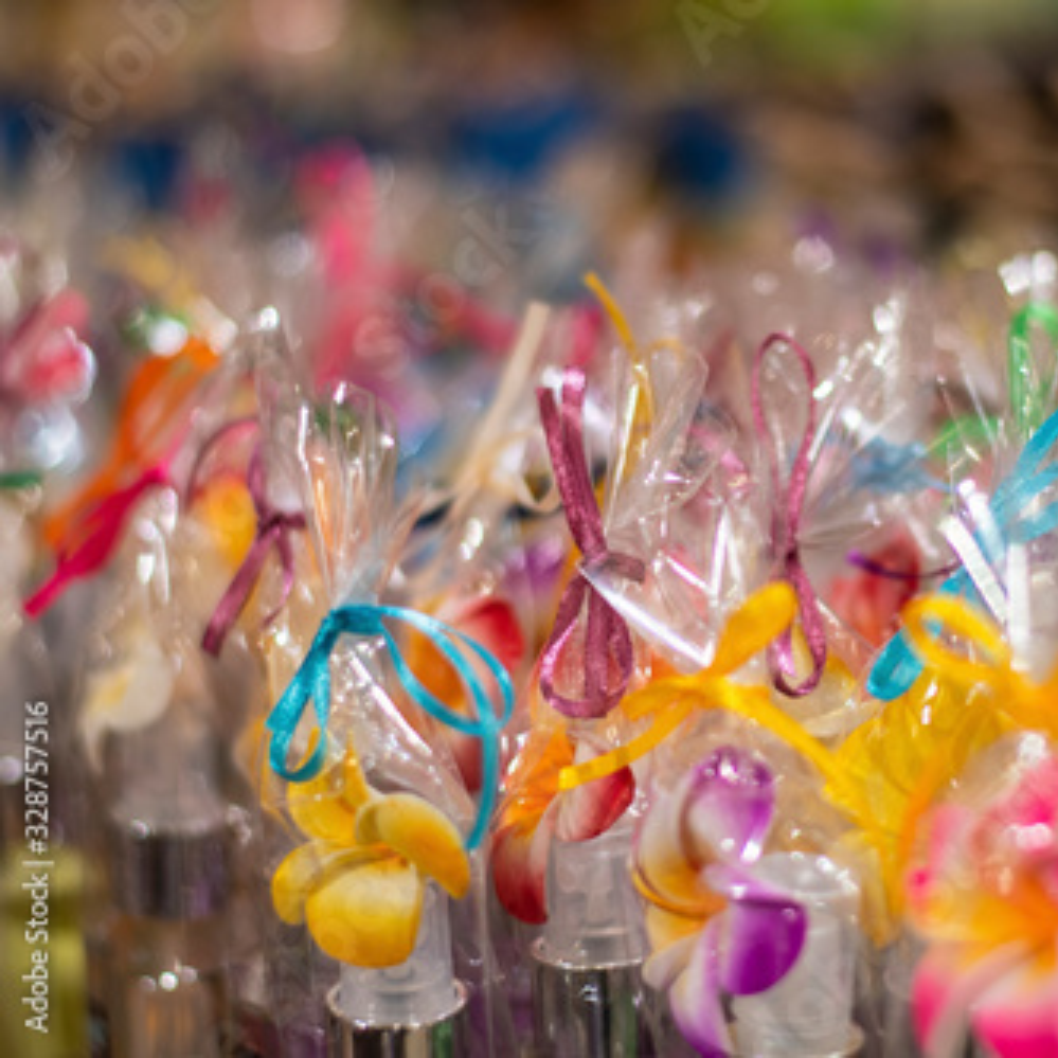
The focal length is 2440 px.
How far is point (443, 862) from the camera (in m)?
0.448
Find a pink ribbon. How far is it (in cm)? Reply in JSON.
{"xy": [592, 551], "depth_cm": 45.8}
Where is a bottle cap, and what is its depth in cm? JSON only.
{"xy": [592, 903], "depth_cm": 46.3}
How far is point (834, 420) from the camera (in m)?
0.512
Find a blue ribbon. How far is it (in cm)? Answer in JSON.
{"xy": [1018, 519], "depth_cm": 46.4}
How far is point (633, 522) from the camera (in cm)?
47.4
